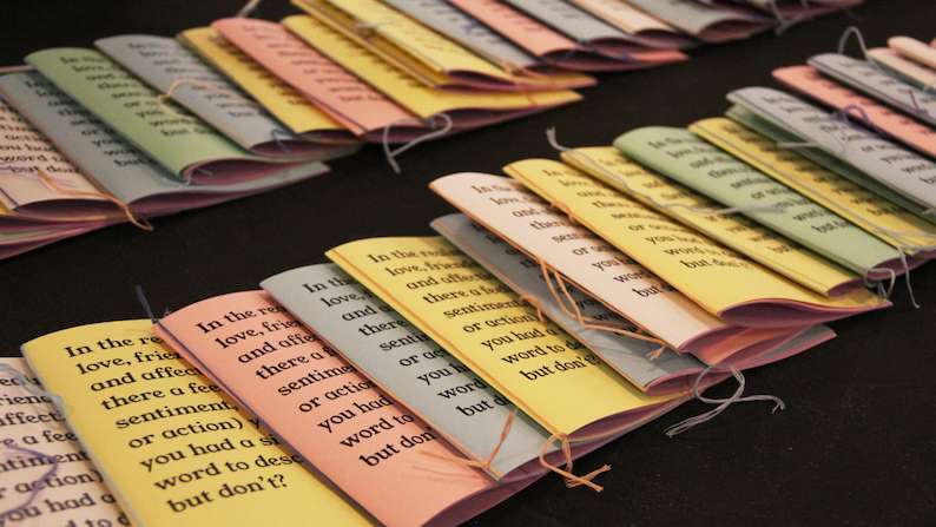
Let me know the length of the yellow booklet @ (685, 255). Answer in millimeters. Number only.
Answer: 147
Distance of the knotted string @ (591, 321) relative to the pink booklet @ (322, 81) (millimeters)? Number only.
Answer: 208
Need the closer of the handmade booklet @ (607, 269) and the pink booklet @ (322, 81) to the camera.
Answer: handmade booklet
